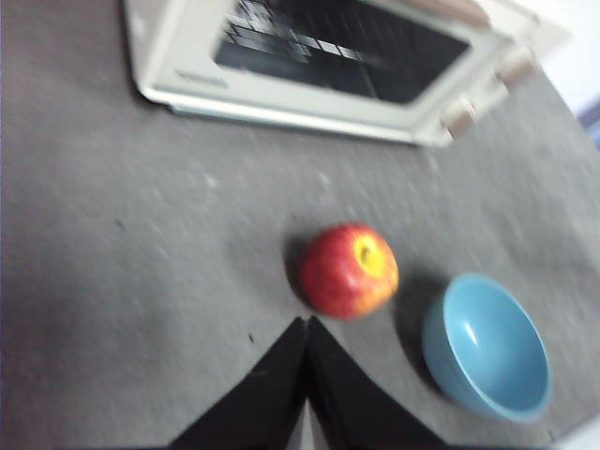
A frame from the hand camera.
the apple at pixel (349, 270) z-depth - 12.2 inches
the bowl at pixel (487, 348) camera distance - 16.3 inches
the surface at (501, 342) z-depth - 16.2 inches
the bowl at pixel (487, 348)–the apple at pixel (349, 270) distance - 7.8 inches
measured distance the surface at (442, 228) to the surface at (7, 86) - 17.3 inches
